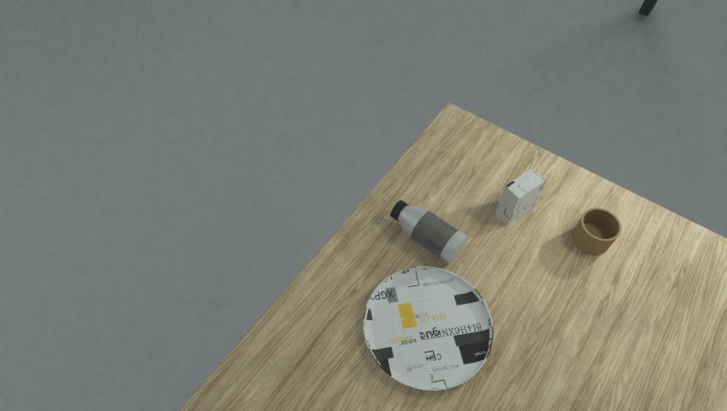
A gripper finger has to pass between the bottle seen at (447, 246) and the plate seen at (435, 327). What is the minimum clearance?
0.009 m
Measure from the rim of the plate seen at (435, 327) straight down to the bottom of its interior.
0.009 m
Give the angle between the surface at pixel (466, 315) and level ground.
0°
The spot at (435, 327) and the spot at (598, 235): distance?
0.290 m
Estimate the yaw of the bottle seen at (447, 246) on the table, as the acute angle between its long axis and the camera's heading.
50°
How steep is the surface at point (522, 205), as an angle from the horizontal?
90°
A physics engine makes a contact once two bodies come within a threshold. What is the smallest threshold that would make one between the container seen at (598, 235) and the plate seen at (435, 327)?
0.174 m
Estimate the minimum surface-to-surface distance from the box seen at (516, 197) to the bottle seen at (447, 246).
0.076 m
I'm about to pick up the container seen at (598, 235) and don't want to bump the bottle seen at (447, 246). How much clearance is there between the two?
0.160 m
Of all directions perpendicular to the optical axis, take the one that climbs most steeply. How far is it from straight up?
56°
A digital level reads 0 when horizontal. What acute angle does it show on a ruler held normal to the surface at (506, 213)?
0°
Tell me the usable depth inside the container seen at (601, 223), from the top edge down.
0.038 m
